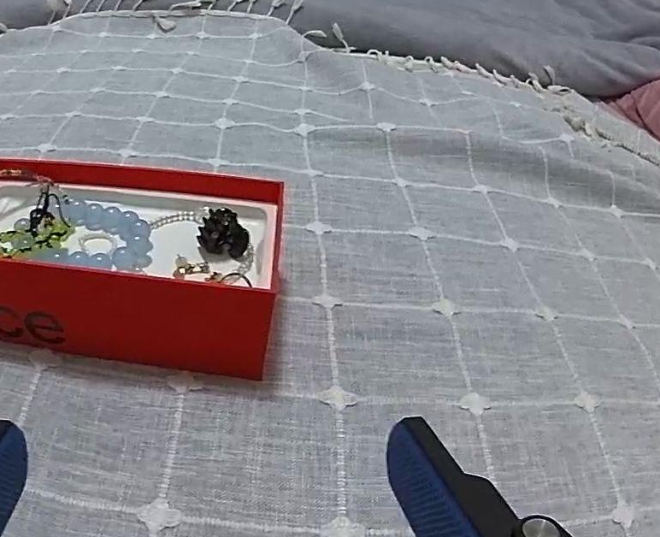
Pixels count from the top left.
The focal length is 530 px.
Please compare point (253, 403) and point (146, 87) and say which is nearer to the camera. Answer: point (253, 403)
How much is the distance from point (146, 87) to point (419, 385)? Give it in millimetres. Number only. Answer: 419
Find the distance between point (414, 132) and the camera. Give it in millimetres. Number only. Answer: 451
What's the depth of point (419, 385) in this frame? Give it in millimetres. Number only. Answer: 263
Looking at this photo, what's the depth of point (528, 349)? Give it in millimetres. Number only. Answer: 296
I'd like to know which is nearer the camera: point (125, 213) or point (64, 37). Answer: point (125, 213)
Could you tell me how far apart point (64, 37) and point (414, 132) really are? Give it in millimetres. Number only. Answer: 505
